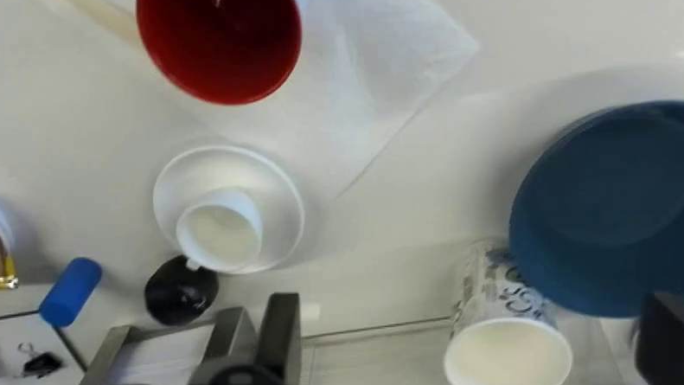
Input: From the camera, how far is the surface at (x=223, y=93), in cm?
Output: 36.4 cm
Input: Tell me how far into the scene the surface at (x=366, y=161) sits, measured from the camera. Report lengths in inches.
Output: 19.5 in
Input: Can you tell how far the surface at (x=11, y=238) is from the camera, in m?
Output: 0.547 m
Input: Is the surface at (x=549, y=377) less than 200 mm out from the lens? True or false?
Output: false
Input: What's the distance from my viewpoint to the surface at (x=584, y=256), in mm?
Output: 506 mm
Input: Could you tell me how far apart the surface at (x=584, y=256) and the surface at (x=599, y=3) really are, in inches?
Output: 7.7 in
